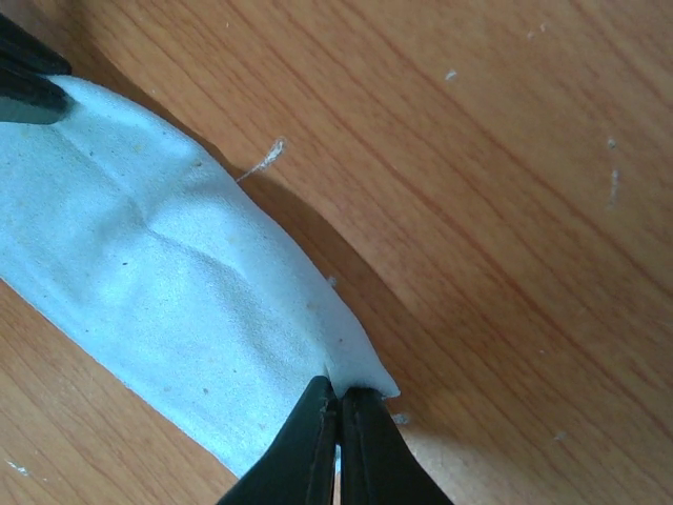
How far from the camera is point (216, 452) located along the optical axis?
11.0cm

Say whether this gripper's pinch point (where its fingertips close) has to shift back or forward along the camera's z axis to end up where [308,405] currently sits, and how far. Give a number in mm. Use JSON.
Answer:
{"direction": "back", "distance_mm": 18}

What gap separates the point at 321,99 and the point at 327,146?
1.0cm

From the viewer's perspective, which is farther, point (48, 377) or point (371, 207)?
point (48, 377)

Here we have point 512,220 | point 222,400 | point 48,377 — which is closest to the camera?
point 512,220

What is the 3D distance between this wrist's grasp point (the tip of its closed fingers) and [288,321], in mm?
20

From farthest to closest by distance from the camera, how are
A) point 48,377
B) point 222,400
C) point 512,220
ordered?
1. point 48,377
2. point 222,400
3. point 512,220

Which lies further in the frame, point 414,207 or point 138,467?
point 138,467

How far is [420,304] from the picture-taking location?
0.089 meters

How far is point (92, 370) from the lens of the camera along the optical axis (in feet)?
0.396

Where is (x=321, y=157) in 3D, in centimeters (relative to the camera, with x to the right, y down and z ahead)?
(-0.3, -2.1, 9.1)

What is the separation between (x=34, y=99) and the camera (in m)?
0.093

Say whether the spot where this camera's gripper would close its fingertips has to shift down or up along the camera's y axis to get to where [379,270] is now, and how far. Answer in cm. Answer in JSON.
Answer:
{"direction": "up", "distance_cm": 2.8}

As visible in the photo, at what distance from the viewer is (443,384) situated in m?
0.091

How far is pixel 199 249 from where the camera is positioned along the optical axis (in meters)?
0.099

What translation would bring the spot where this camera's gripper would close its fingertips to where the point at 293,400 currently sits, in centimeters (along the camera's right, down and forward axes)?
(-1.2, 0.4, 0.4)

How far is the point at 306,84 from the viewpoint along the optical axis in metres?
0.089

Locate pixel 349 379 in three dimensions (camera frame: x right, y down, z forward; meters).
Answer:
(0.003, 0.027, 0.087)

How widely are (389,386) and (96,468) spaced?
0.101 m

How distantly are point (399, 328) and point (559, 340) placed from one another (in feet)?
0.107

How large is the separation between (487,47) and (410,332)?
6.0 cm

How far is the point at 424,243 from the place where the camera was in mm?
87

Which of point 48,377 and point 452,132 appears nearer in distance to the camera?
point 452,132

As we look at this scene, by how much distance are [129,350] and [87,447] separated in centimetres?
4.3

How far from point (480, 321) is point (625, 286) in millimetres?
27

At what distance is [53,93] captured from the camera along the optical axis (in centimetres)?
9.8

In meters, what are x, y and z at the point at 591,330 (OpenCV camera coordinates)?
(0.050, 0.016, 0.080)
